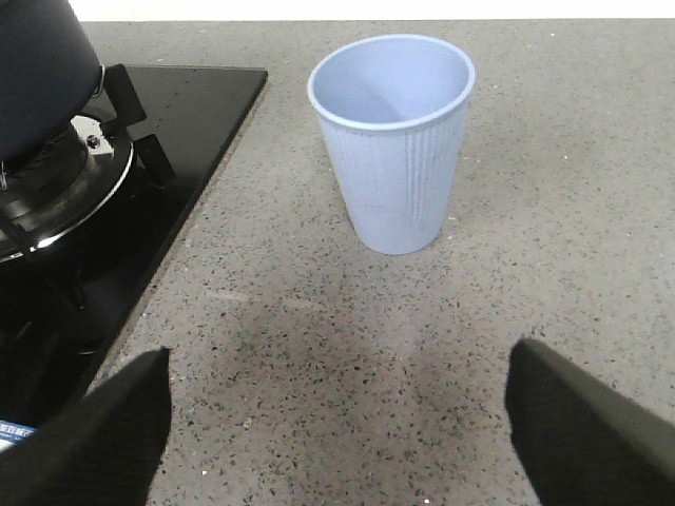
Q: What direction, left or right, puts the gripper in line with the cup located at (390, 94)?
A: right
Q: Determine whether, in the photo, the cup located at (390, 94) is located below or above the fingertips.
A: above
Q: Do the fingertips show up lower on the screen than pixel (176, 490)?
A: no
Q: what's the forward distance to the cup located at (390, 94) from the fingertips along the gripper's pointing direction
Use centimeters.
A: 21.1
